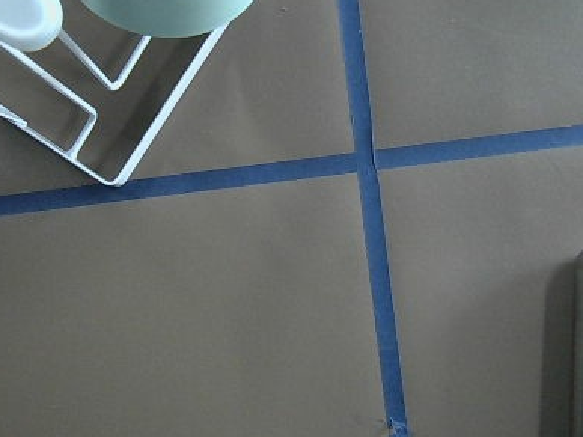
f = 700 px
From this vantage point, how far off is the spot at x=71, y=226?
[A] 4 cm
[B] 17 cm
[C] 34 cm
[D] 8 cm
C

Looking at this photo, what's the depth of the spot at x=246, y=47?
[A] 59 cm
[B] 35 cm
[C] 99 cm
B

What depth would a depth sensor at the camera report for the spot at x=121, y=256?
[A] 34 cm
[B] 19 cm
A

